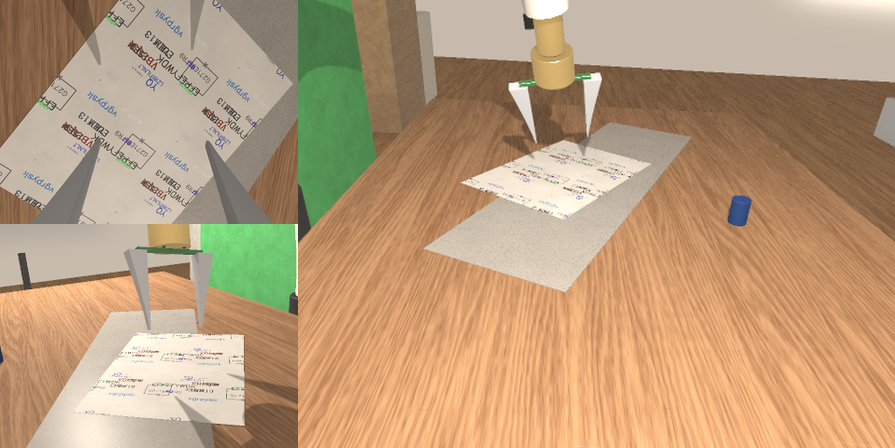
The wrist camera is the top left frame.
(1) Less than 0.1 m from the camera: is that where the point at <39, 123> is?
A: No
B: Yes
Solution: A
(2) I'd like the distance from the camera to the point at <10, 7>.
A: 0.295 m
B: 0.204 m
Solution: B
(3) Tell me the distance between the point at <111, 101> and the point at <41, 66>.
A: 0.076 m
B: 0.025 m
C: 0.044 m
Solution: A
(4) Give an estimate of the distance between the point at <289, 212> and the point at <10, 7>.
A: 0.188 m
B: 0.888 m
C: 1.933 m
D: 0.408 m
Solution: D
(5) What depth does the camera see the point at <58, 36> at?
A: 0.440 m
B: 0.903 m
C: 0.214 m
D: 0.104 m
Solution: C
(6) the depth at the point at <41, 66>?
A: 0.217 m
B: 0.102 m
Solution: A
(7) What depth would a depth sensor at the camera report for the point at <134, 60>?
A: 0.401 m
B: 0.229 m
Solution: B
